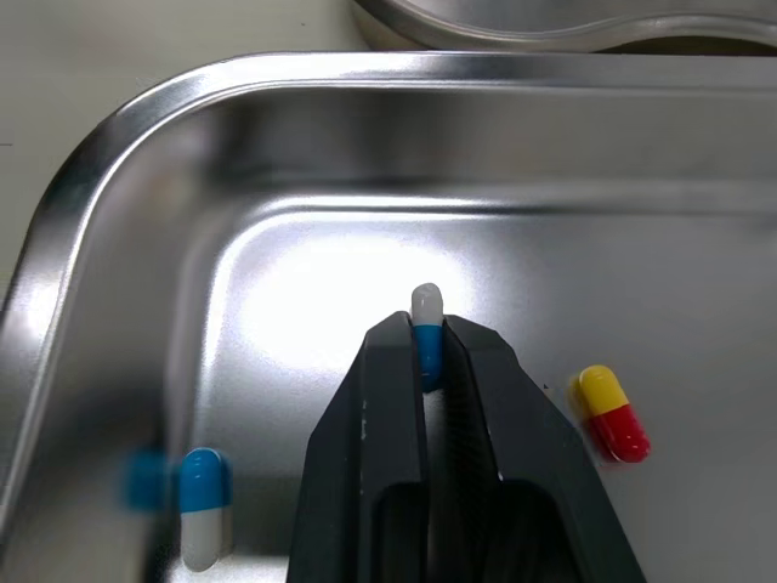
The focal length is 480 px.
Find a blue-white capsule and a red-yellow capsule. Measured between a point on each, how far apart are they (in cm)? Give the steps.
Blue-white capsule: pixel (427, 298), depth ≈ 10.5 cm
Red-yellow capsule: pixel (613, 422), depth ≈ 10.1 cm
Offset across the image ≈ 4.8 cm
Depth offset = 10.5 - 10.1 = 0.4 cm
Straight-line distance = √(offset across the image² + depth offset²) = √(4.8² + 0.4²) = 4.8 cm
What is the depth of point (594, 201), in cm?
12.6
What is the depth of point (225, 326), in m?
0.112
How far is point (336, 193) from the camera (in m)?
0.124
